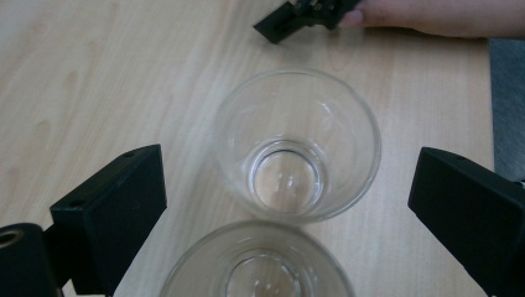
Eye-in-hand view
Estimate the cup at (x=297, y=140)'s real width, not how big it looks in the image.
=> About 12.6 centimetres
